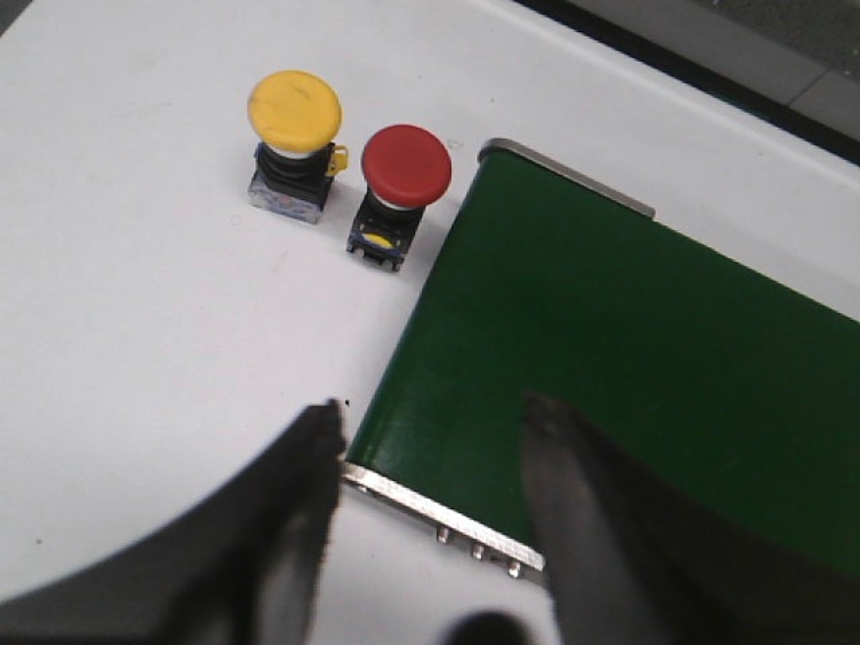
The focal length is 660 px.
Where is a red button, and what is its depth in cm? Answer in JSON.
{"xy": [405, 160], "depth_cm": 27.3}
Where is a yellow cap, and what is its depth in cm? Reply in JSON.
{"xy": [293, 110], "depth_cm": 27.1}
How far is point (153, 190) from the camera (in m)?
0.326
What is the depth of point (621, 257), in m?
0.286
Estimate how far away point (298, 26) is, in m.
0.379
